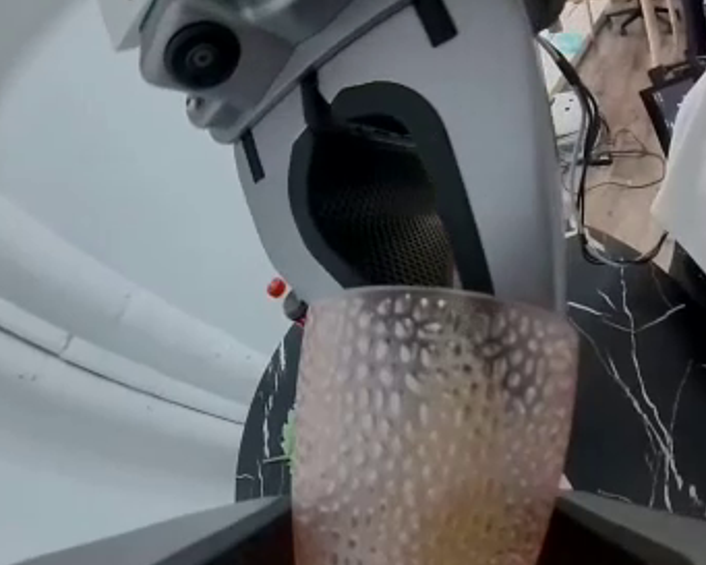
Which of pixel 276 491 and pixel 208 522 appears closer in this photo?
pixel 208 522

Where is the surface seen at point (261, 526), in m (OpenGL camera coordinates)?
(-0.030, -0.070, -0.074)

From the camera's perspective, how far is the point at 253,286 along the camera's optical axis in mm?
877

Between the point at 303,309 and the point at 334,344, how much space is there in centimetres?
42.3

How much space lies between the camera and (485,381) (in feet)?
0.215

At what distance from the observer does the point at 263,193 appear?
0.094 m

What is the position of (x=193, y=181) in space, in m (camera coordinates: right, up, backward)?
(-0.392, 0.256, -0.752)

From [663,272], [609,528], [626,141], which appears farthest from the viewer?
[626,141]

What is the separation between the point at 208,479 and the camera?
77.2cm

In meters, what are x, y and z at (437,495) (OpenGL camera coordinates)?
(0.019, -0.051, -0.062)

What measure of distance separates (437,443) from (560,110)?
1.872 m

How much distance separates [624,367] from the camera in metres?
0.250

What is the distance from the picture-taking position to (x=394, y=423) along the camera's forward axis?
0.069m

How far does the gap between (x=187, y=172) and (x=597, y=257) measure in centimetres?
85.6

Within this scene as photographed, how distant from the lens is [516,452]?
6.4 centimetres

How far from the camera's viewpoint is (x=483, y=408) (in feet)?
0.213

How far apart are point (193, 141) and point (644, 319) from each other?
94.3 cm

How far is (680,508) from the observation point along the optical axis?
13.9cm

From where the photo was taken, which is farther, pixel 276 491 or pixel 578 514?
pixel 276 491

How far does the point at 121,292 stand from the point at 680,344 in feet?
2.765

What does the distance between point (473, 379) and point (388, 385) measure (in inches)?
0.80

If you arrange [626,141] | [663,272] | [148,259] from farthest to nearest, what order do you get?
1. [626,141]
2. [148,259]
3. [663,272]

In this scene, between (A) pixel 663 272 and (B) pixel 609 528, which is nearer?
(B) pixel 609 528
